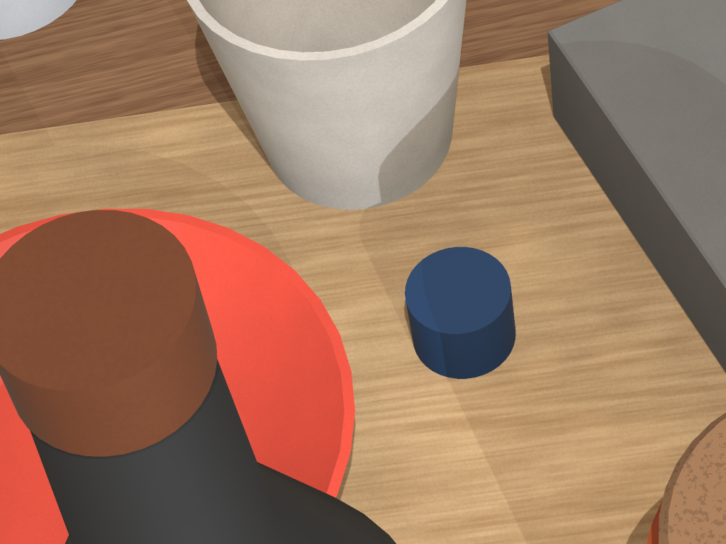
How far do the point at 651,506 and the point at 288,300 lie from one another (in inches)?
4.71

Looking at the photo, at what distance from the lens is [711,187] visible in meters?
0.62

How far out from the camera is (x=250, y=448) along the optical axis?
0.34 m

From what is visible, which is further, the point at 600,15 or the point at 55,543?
the point at 600,15

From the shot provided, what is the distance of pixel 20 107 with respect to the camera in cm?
72.5

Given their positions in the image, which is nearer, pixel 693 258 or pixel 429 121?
pixel 693 258

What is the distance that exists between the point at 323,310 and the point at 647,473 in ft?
0.34

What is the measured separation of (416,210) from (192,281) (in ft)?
1.26

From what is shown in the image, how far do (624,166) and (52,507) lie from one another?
19.2 centimetres

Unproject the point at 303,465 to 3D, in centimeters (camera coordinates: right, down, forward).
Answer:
(-1.7, 5.4, 61.4)

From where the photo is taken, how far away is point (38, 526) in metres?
0.63

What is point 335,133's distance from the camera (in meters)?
0.64

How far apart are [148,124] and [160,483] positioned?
0.41 metres

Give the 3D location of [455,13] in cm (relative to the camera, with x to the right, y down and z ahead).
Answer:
(2.6, -7.3, 62.7)

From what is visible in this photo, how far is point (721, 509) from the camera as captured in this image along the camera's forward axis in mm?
468

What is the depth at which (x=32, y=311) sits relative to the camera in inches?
11.84

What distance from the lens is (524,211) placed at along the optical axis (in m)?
0.68

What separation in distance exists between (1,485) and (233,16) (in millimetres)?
157

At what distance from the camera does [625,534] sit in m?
0.61

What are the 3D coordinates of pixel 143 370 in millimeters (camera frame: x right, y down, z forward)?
(-29, 13, 293)
